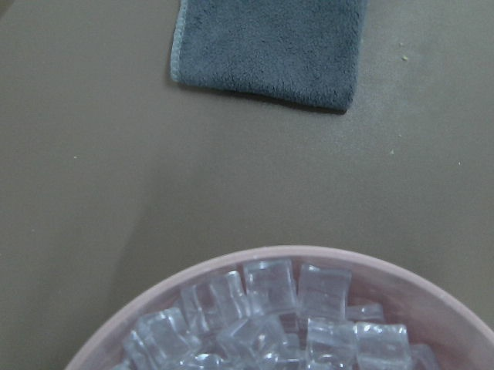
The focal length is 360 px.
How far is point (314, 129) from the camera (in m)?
0.242
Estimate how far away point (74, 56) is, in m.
0.243
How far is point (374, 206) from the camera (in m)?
0.237
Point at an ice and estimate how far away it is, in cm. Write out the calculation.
Location: (383, 344)
Endpoints: (357, 346), (408, 346)
Span in the image = 408 - 357 = 51 px
Real span ~ 2.5 cm
Depth = focal length * real span / span in the image = 360 * 2.5 / 51 = 17.6 cm
